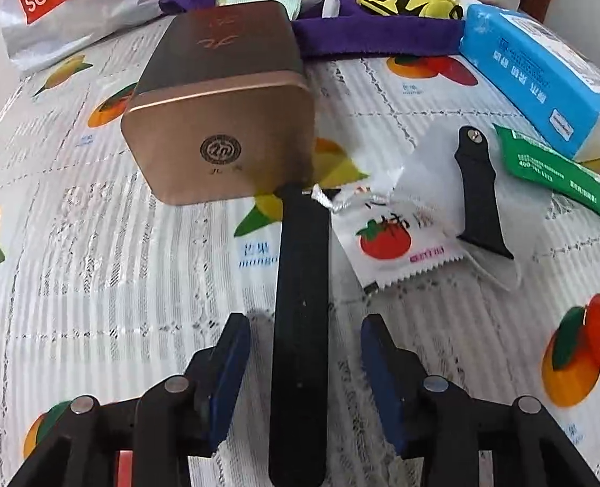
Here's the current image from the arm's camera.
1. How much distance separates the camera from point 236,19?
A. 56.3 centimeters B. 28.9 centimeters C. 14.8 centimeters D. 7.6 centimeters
C. 14.8 centimeters
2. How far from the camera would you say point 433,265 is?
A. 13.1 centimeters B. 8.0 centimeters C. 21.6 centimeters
A. 13.1 centimeters
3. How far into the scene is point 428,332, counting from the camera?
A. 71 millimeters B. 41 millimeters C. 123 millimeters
C. 123 millimeters
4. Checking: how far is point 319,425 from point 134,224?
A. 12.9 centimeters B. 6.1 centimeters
A. 12.9 centimeters
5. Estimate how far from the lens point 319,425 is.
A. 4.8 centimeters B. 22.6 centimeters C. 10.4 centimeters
C. 10.4 centimeters
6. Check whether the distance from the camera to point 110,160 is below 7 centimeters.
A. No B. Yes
A. No
